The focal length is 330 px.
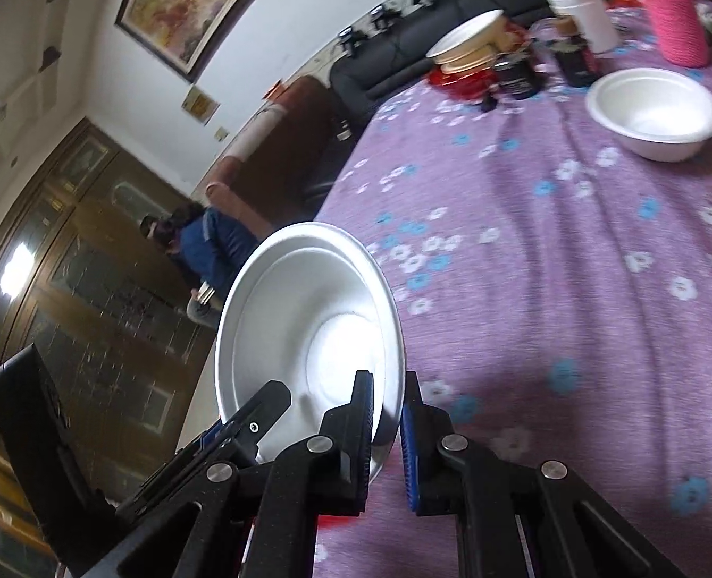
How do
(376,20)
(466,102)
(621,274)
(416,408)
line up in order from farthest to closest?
(376,20), (466,102), (621,274), (416,408)

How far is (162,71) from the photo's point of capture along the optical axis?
1789 millimetres

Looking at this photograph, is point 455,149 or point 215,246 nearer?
point 455,149

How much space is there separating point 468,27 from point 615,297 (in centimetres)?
53.6

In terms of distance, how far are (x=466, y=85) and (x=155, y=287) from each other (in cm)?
313.8

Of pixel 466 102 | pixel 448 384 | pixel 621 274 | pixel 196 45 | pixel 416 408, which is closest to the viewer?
pixel 416 408

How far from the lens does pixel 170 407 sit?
2.583 metres

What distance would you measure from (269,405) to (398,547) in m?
0.135

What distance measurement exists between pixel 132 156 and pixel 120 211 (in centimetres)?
62.8

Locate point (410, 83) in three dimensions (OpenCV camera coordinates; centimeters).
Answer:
(23.4, -96.2, 130.0)

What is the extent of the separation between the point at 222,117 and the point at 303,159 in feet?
4.005

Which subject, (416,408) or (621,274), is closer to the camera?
(416,408)

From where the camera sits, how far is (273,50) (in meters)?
1.579

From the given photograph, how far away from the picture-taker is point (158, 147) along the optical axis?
102.50 inches

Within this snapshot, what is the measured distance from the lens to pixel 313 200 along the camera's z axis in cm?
149.1

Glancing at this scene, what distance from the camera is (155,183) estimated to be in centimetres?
282.9

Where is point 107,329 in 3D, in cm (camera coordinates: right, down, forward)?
(-224.9, 34.4, 230.3)

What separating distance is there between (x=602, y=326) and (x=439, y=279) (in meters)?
0.153

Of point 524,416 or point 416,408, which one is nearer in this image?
point 416,408

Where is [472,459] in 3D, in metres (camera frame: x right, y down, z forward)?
(0.027, 0.041, 0.068)

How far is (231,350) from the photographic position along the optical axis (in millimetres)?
187

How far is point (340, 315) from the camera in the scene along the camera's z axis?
0.179m

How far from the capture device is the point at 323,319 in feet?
0.612
